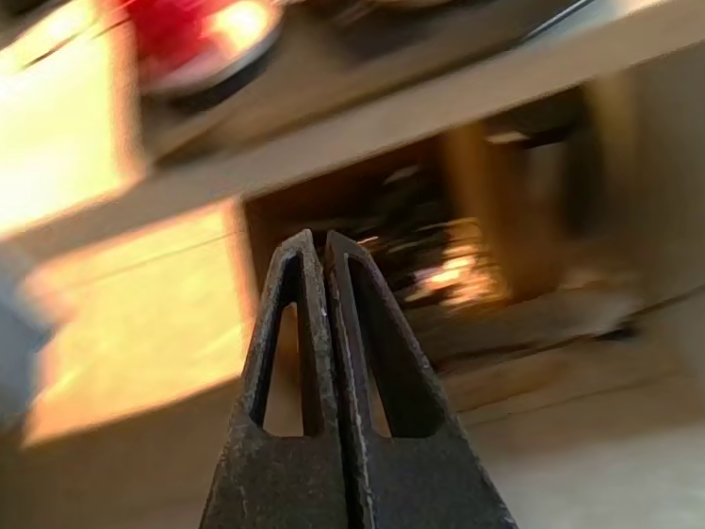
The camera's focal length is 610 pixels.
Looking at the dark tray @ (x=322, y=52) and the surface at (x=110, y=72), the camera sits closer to the dark tray @ (x=322, y=52).
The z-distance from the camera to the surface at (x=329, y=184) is 1226mm.
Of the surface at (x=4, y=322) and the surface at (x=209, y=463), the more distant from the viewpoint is the surface at (x=209, y=463).
